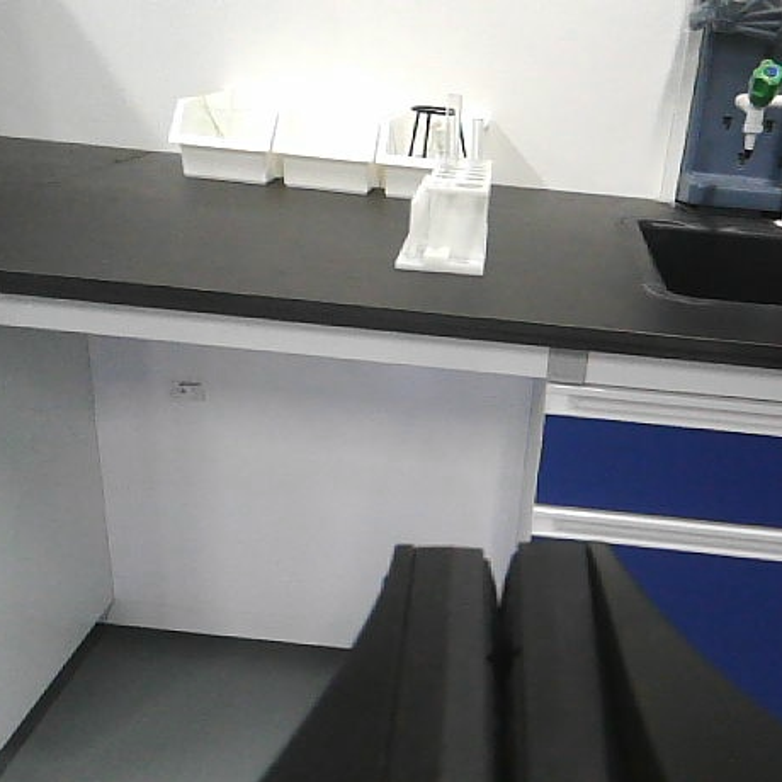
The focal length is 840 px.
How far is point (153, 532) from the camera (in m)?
1.361
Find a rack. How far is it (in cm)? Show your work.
Location: (447, 223)
Endpoints: (410, 212), (487, 218)
Apparent size = sqrt((487 - 410)**2 + (218 - 212)**2) = 77 px
Physical size ~ 8.7 cm
Distance from the camera = focal length * physical size / apparent size = 840 * 8.7 / 77 = 94.9 cm
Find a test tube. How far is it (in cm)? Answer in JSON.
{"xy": [454, 128], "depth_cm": 136.8}
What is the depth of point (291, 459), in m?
1.290
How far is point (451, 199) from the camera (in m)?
0.930
